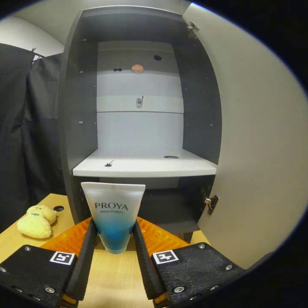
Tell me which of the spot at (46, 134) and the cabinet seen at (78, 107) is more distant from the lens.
spot at (46, 134)
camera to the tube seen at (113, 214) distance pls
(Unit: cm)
10.0
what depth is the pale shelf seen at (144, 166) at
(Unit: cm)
30.4
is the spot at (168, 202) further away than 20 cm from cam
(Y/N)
Y
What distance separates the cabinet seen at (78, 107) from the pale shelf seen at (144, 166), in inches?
8.8
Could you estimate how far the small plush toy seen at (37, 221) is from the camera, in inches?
11.0
